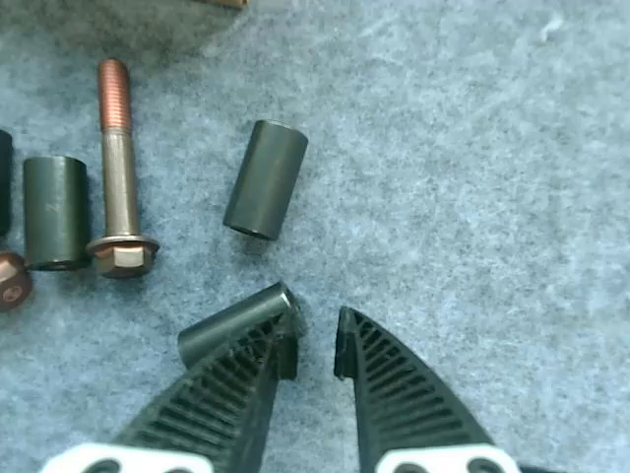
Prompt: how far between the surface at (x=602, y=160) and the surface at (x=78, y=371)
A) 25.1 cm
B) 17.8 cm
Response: B

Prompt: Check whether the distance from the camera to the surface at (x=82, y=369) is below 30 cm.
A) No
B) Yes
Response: B

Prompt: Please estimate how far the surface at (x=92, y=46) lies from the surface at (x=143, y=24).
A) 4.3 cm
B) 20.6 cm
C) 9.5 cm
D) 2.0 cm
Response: D

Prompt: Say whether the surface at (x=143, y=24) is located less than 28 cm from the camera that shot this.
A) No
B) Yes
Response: B

